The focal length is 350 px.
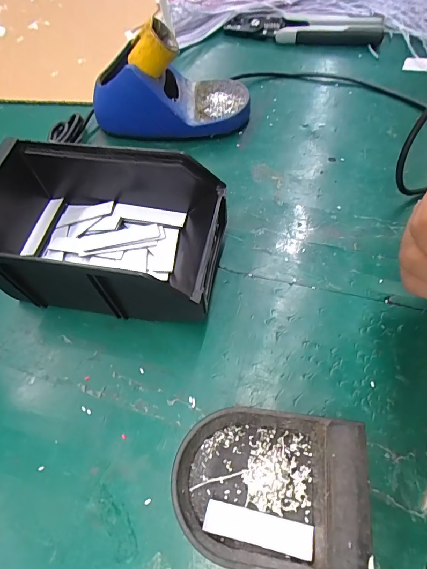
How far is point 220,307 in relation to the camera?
270 millimetres

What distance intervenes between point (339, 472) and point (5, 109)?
19.06 inches

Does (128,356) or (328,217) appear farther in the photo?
(328,217)

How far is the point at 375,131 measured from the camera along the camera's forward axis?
0.361m

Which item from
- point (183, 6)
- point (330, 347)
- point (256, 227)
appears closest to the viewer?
point (330, 347)

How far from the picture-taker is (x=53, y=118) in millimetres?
406

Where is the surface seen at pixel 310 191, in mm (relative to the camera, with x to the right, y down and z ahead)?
(88, -85, 322)

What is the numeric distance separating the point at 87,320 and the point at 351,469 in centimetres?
20.1

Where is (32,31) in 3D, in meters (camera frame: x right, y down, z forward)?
(-0.245, -0.343, 0.481)

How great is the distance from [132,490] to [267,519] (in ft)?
0.263

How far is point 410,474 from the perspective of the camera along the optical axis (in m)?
0.206

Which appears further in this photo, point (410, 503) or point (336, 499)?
point (410, 503)

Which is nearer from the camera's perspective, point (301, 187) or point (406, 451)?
point (406, 451)

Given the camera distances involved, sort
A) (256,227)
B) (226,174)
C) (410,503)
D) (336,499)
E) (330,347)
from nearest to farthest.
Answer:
(336,499)
(410,503)
(330,347)
(256,227)
(226,174)

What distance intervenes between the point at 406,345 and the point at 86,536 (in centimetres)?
23.2

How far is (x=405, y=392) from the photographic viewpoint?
22.8 centimetres

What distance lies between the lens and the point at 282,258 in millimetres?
288

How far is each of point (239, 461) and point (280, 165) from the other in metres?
0.258

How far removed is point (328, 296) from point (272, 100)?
244mm

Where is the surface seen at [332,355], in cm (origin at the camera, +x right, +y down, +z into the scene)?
(8.2, 4.9, 24.4)

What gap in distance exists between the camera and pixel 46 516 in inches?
8.21

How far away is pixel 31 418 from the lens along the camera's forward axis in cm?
23.8

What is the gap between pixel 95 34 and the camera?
0.447 metres
